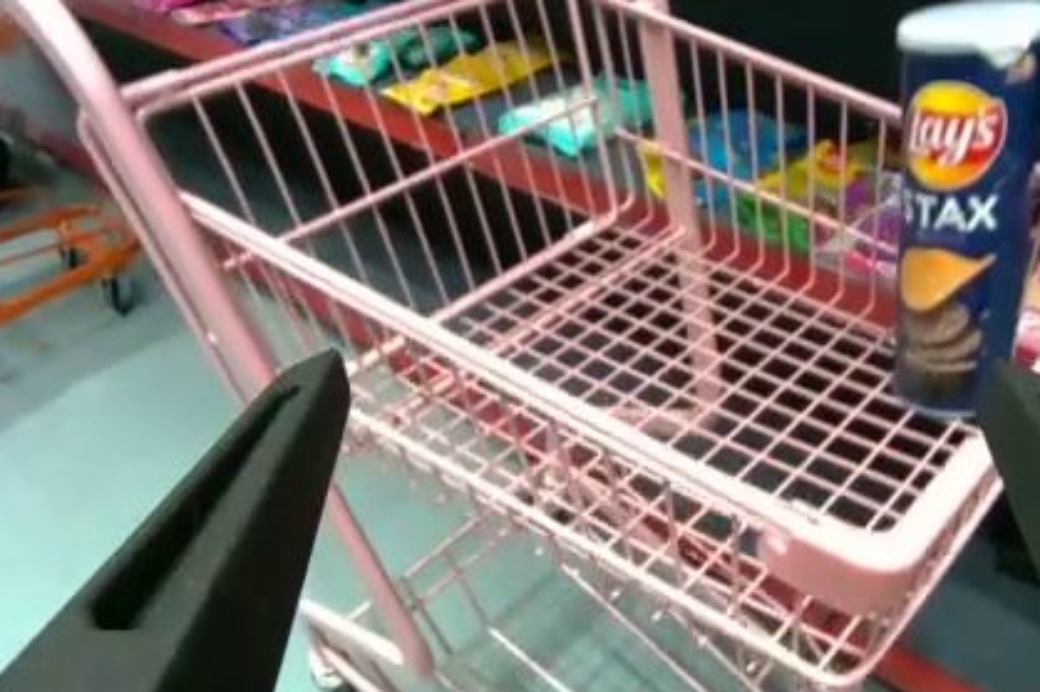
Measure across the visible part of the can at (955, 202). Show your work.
Physical size ≈ 6.1 cm
Endpoints: (901, 195), (1031, 213)
Apparent size = √((1031 - 901)² + (213 - 195)²) = 131 px
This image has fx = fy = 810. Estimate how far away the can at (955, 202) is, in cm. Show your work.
Distance = focal length × physical size / apparent size = 810 × 6.1 / 131 = 37.7 cm
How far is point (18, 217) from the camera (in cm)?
188.3
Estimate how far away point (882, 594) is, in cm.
25.0
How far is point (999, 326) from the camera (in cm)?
42.4
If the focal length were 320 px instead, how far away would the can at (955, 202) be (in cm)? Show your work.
Distance = focal length × physical size / apparent size = 320 × 6.1 / 131 = 14.9 cm
